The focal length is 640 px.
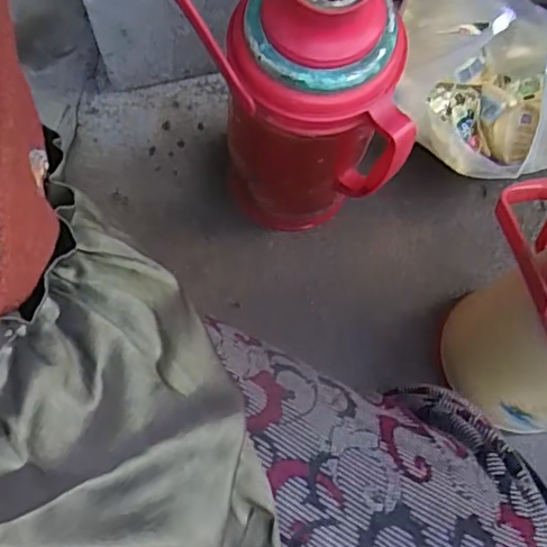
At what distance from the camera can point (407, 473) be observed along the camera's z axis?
11.55 inches

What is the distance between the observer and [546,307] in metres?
0.486

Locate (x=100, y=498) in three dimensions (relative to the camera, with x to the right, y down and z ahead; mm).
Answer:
(-64, 82, 238)

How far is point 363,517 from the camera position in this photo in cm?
28.5

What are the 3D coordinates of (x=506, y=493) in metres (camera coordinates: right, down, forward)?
(0.106, 0.100, 0.309)

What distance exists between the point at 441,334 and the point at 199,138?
381mm

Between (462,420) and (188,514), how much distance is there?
6.58 inches

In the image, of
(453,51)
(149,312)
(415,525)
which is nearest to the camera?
(149,312)

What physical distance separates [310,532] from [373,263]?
536mm

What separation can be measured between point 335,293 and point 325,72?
0.347m

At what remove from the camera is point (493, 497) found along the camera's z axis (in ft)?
0.990

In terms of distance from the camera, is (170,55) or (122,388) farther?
(170,55)

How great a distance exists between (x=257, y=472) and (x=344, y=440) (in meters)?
0.043

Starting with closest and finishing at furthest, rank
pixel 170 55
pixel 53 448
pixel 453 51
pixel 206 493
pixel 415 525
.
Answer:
pixel 53 448 → pixel 206 493 → pixel 415 525 → pixel 453 51 → pixel 170 55

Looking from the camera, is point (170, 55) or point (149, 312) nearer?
point (149, 312)

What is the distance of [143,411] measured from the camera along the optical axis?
0.214 m

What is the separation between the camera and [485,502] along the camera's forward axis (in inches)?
11.70

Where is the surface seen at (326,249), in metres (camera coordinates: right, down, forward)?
(0.065, -0.030, 0.797)

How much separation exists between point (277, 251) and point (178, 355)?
550mm

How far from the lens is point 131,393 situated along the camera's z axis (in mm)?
210

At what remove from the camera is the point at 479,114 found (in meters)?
0.785

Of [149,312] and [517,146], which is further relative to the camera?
[517,146]

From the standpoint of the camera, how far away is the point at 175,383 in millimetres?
226
